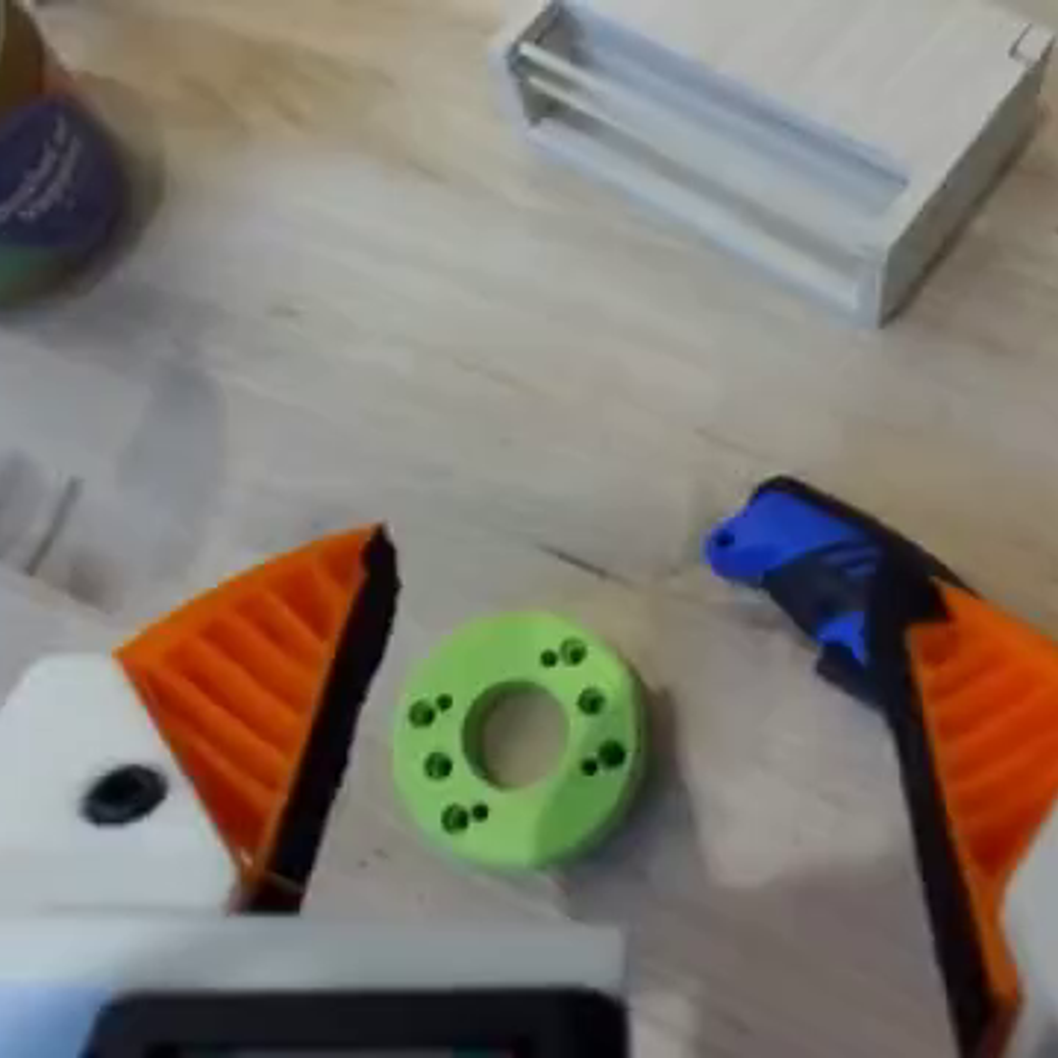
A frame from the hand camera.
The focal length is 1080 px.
Would a 0.2 m slot accommodate the lime-green disc at 530,824 widthwise? Return JSON.
Answer: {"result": true}
distance camera the lime-green disc at 530,824
[meters] Return JSON.
Answer: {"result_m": 0.357}
